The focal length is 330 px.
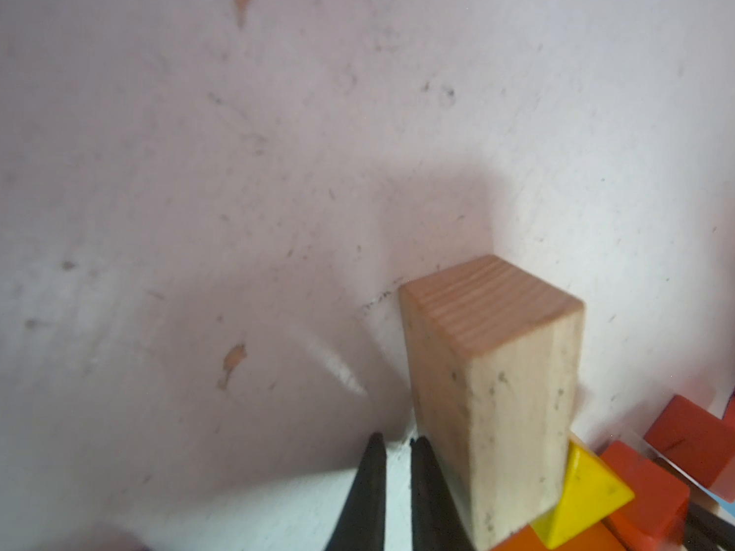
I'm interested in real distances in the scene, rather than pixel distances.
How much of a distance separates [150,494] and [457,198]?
0.092 metres

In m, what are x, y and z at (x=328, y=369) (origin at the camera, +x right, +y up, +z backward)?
(-0.009, -0.021, -0.082)

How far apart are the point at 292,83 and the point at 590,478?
12.4 cm

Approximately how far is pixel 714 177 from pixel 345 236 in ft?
0.434

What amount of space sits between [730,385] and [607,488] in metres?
0.169

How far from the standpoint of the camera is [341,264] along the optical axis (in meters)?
0.073

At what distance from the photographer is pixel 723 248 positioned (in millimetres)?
124

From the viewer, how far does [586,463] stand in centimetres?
9.0

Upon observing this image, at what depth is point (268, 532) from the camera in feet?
0.309

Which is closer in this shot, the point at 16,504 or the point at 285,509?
the point at 16,504

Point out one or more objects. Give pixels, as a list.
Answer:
- wood block (489, 375)

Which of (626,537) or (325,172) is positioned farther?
(626,537)

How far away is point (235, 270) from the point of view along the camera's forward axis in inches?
2.60

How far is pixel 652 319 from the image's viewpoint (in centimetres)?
12.2

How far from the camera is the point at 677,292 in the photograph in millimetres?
122

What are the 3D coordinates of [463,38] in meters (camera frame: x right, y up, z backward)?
(0.019, 0.044, -0.063)

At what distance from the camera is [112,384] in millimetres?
67

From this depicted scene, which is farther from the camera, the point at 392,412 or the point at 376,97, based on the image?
the point at 392,412
